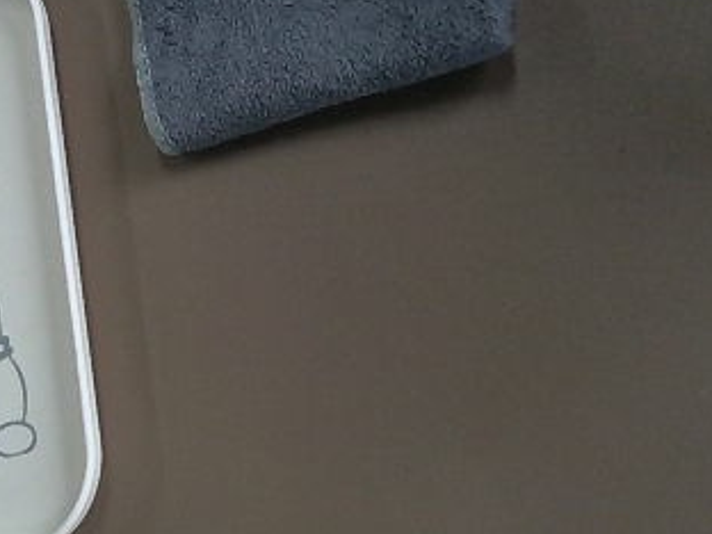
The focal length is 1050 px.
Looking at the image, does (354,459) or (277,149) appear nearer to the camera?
(354,459)

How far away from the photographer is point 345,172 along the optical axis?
344 mm

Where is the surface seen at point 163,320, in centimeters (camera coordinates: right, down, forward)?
(-6.6, 1.8, 35.5)

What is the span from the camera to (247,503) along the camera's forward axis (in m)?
0.34

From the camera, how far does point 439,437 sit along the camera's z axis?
322 mm

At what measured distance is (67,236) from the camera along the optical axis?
14.14 inches

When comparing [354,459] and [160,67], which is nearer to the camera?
[354,459]

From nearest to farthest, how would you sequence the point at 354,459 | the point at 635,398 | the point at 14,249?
1. the point at 635,398
2. the point at 354,459
3. the point at 14,249

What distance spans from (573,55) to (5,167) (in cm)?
20.4

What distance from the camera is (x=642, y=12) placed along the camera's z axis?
32.4 cm

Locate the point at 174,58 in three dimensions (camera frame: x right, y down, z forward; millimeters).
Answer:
(-62, -71, 357)

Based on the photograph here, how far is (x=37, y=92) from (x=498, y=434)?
0.21 metres

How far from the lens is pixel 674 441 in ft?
0.99

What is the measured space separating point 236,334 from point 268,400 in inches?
0.98

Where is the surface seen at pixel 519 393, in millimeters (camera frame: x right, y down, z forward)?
(48, 38, 317)

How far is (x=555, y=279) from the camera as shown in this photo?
319 millimetres

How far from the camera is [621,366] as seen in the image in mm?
310

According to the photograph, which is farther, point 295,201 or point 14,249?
point 14,249

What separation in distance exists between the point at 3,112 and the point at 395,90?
0.15 m

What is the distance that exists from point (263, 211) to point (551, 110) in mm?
97

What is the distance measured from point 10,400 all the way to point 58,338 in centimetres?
2.9

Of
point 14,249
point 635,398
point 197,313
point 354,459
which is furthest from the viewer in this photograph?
point 14,249

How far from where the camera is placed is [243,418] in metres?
0.34
